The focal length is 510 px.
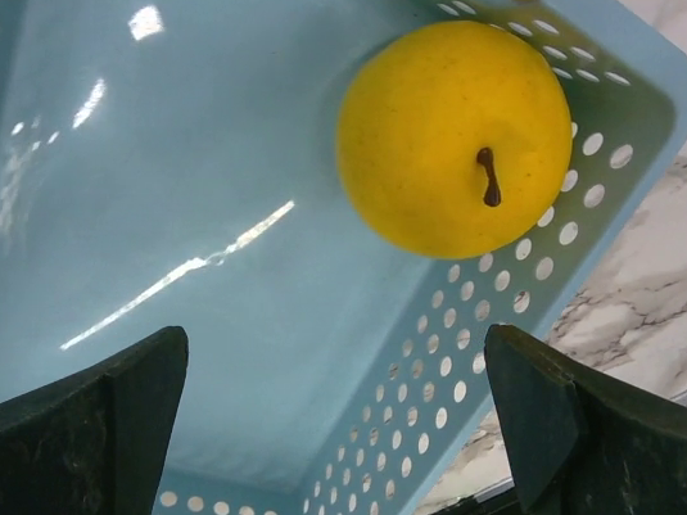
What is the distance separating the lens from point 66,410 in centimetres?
8.8

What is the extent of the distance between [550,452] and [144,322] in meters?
0.20

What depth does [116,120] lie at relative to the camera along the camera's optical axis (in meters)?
0.20

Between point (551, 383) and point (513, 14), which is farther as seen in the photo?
point (513, 14)

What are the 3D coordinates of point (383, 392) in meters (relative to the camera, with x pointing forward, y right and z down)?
(0.251, 0.020, 0.068)

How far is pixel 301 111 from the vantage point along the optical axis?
0.21m

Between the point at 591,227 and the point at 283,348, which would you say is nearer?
the point at 591,227

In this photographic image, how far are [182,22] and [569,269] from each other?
16.6 centimetres

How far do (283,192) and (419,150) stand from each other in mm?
89

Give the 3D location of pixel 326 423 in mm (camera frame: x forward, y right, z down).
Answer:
(288, -10, 95)

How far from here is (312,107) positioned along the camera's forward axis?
0.21 m

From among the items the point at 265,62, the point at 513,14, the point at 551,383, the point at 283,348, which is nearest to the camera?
the point at 551,383

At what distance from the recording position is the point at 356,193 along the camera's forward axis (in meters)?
0.17

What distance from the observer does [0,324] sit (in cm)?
23.5

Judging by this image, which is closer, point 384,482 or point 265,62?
point 265,62

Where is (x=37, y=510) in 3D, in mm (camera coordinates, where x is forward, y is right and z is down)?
(78, -48, 40)

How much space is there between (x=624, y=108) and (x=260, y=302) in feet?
0.57

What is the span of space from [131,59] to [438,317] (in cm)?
16.4

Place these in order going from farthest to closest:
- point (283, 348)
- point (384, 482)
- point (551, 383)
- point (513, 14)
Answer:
1. point (283, 348)
2. point (384, 482)
3. point (513, 14)
4. point (551, 383)

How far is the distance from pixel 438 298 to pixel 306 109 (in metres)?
0.10

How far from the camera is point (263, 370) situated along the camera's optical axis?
266 mm

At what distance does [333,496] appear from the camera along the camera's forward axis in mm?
264

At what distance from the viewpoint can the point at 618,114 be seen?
163 mm
